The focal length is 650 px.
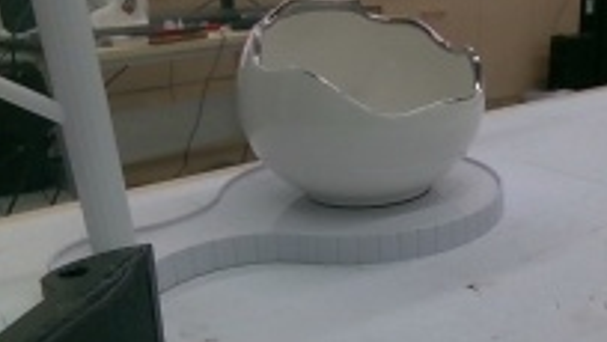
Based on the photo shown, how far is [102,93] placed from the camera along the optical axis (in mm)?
299

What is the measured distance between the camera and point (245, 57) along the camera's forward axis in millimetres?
344

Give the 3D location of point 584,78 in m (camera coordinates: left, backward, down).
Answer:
(-1.386, -3.075, -0.461)

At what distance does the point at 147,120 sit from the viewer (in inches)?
77.39

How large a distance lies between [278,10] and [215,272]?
0.154 metres

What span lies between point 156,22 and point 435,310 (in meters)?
1.562

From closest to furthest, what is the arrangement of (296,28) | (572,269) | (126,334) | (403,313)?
1. (126,334)
2. (403,313)
3. (572,269)
4. (296,28)

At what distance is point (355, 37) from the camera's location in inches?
15.48

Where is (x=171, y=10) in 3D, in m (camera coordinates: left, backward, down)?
(0.363, -1.969, -0.449)

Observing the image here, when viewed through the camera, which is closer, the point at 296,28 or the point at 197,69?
the point at 296,28

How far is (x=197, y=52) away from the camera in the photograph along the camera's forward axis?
4.783 ft

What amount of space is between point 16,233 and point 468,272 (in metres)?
0.262

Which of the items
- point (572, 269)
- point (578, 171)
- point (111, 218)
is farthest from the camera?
point (578, 171)

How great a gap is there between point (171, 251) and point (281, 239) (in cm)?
5.2

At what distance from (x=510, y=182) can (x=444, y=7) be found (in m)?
2.686

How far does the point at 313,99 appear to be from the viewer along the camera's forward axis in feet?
1.024

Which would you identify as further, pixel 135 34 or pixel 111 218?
pixel 135 34

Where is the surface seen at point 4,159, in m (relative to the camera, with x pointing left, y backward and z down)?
(0.997, -2.387, -0.030)

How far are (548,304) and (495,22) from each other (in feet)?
9.976

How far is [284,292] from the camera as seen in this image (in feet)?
0.954

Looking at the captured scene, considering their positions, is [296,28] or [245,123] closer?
[245,123]

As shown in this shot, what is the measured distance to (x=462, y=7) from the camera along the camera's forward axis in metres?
2.983

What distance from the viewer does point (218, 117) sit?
2073mm
